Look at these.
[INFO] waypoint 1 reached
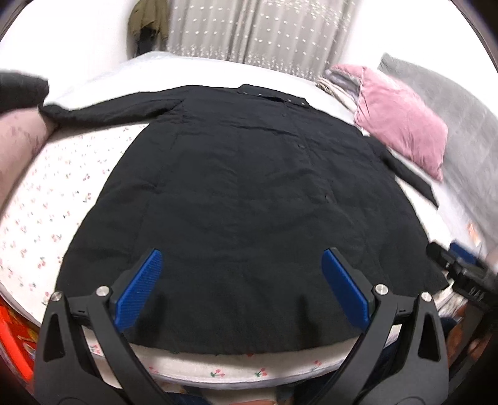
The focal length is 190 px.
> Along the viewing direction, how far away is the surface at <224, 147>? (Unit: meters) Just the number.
0.292
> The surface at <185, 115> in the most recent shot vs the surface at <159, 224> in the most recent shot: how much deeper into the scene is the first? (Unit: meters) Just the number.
0.153
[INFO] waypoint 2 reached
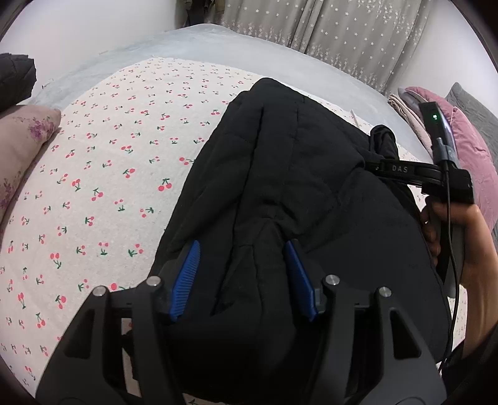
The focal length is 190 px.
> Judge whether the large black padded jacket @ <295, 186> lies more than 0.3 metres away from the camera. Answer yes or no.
no
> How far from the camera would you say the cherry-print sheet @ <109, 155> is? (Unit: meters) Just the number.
0.173
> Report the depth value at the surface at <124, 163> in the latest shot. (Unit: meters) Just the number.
0.172
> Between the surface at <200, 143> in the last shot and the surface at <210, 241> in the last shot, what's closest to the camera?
surface at <210, 241> in the last shot
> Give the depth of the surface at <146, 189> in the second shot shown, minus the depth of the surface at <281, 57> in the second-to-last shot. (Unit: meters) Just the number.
-1.592
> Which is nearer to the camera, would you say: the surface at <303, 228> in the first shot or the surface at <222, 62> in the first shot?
surface at <303, 228> in the first shot
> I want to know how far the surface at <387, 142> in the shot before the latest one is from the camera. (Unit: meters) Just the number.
0.546
